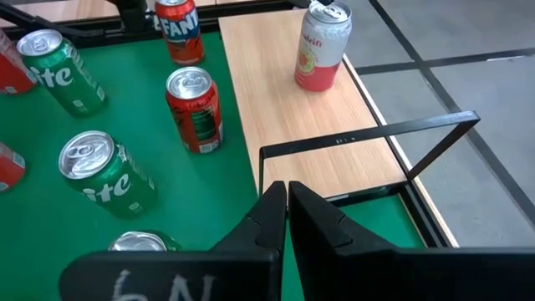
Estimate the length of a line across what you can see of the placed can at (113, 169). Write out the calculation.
Actual size ≈ 6.1 cm
Edge pixels: (91, 200), (126, 151)
Size in the image = sqrt((126 - 91)^2 + (200 - 151)^2) = 60 px
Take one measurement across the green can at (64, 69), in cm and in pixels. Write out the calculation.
Actual size ≈ 6.2 cm
Edge pixels: (45, 86), (80, 57)
Size in the image = sqrt((80 - 45)^2 + (86 - 57)^2) = 45 px
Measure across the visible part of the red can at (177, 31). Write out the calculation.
Actual size ≈ 6.0 cm
Edge pixels: (164, 34), (199, 27)
Size in the image = sqrt((199 - 164)^2 + (34 - 27)^2) = 36 px
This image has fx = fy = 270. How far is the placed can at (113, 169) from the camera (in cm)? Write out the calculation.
Distance from the camera = focal length * actual size / size in the image = 270 * 6.1 / 60 = 27.4 cm
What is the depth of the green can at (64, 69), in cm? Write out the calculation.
Distance from the camera = focal length * actual size / size in the image = 270 * 6.2 / 45 = 37.2 cm
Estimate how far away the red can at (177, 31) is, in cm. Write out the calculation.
Distance from the camera = focal length * actual size / size in the image = 270 * 6.0 / 36 = 45.0 cm
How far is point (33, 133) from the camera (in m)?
0.425
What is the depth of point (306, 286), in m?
0.083
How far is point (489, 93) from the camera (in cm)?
160.9
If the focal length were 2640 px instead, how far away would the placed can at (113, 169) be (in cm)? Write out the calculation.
Distance from the camera = focal length * actual size / size in the image = 2640 * 6.1 / 60 = 268.4 cm
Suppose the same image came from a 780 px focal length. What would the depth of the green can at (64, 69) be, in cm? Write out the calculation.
Distance from the camera = focal length * actual size / size in the image = 780 * 6.2 / 45 = 107.5 cm
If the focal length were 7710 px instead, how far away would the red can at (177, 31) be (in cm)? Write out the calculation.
Distance from the camera = focal length * actual size / size in the image = 7710 * 6.0 / 36 = 1285.0 cm
